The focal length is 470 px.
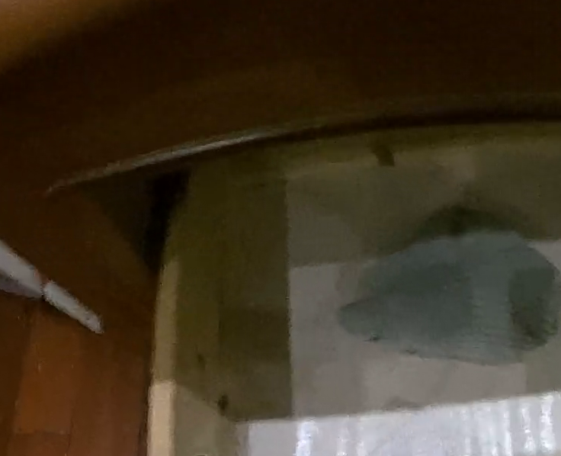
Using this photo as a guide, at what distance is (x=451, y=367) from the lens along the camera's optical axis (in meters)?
0.204

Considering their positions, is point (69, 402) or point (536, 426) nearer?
point (536, 426)

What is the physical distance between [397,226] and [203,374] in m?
0.132

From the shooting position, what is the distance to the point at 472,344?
20.8 cm

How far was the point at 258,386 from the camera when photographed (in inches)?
8.75

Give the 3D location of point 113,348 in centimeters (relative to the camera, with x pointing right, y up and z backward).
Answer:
(-21.6, -14.3, -55.7)

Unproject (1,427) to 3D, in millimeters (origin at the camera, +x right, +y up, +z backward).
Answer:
(-413, -256, -545)

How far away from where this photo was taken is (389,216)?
0.845 feet

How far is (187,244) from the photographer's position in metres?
0.206

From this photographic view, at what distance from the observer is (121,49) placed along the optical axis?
0.078 m

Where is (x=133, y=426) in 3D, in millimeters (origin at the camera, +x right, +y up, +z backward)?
(-177, -222, -493)

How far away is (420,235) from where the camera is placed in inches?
9.72

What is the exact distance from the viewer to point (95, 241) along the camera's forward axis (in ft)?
0.572

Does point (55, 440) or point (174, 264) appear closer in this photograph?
point (174, 264)

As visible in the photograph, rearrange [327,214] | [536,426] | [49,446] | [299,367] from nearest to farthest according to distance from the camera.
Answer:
[536,426] < [299,367] < [327,214] < [49,446]

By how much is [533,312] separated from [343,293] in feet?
0.325

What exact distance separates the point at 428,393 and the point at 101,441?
0.447 metres

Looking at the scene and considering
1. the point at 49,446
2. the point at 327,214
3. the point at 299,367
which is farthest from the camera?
the point at 49,446

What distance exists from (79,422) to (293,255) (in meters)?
0.427

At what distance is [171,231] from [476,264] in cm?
15.3

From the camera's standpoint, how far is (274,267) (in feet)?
0.843

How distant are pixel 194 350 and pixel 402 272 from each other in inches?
4.50

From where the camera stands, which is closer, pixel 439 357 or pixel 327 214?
pixel 439 357
